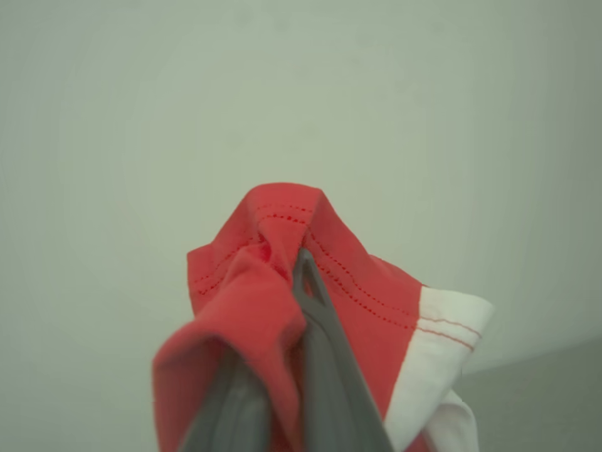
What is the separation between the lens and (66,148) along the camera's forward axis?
0.519m

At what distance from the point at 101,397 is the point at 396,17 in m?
0.892

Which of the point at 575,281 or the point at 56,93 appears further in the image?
the point at 575,281

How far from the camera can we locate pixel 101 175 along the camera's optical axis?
530 mm

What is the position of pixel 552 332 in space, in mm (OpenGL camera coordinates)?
(558, -235, -656)

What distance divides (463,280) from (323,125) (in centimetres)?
41.4

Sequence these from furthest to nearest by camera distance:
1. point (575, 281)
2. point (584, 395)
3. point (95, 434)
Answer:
point (575, 281)
point (95, 434)
point (584, 395)

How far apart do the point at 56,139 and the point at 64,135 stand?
16 millimetres

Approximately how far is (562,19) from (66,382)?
1180mm

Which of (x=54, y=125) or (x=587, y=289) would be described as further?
(x=587, y=289)

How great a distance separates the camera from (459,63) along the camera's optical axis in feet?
1.967

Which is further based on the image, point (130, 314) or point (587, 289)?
point (587, 289)

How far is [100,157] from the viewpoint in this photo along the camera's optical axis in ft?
1.733

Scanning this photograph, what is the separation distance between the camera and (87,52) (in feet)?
1.678

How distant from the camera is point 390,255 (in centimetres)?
59.9

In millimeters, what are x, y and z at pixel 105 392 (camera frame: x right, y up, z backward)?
(-372, -314, -549)

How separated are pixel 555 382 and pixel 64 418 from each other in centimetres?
90.7

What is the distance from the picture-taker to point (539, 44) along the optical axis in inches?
23.93

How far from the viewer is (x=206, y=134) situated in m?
0.550

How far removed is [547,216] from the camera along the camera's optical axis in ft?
2.087

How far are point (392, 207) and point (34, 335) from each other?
701mm

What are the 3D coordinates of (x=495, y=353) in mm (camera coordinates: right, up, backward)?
(418, -274, -640)

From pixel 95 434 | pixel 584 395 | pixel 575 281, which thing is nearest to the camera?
pixel 584 395
